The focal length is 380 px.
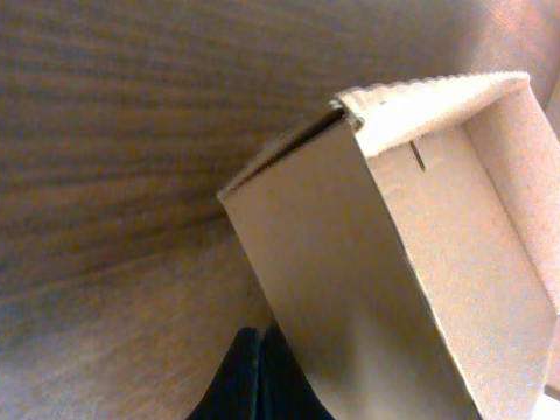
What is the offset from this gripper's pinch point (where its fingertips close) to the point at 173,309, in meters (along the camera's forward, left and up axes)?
(0.020, 0.029, 0.003)

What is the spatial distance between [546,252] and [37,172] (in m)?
0.265

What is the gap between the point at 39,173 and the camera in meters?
0.073

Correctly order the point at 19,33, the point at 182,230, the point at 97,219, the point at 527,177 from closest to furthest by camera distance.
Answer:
the point at 19,33 < the point at 97,219 < the point at 182,230 < the point at 527,177

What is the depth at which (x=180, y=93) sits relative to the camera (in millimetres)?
93

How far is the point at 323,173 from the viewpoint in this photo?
7.4 cm

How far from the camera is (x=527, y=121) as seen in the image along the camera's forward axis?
215 mm

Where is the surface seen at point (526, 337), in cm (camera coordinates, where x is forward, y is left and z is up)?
(19.4, -12.5, -6.5)

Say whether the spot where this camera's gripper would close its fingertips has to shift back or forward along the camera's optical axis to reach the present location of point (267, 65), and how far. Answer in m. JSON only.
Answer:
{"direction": "forward", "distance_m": 0.019}

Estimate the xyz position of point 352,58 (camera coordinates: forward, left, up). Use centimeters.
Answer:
(14.9, -2.9, 5.9)

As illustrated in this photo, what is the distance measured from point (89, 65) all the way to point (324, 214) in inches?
2.20

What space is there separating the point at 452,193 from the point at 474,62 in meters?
0.139

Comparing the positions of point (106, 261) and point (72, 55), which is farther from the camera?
point (106, 261)

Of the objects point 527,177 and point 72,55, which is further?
point 527,177

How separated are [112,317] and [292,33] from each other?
3.87 inches

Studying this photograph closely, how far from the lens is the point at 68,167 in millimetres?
77

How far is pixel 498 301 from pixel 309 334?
140 millimetres

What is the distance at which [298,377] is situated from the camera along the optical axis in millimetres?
66

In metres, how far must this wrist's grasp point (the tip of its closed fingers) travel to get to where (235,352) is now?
0.019

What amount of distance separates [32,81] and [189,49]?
37 millimetres

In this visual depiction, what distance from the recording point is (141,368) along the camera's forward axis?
4.44 inches

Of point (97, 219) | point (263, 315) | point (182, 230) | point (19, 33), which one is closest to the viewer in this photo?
point (19, 33)

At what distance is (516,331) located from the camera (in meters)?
0.188

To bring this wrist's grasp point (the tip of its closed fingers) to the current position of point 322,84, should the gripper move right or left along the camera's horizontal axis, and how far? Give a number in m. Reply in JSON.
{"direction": "right", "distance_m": 0.020}

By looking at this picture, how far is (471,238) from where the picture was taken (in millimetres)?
192

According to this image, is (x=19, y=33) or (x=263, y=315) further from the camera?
(x=263, y=315)

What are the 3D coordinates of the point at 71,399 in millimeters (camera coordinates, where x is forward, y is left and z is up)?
(96, 54, -50)
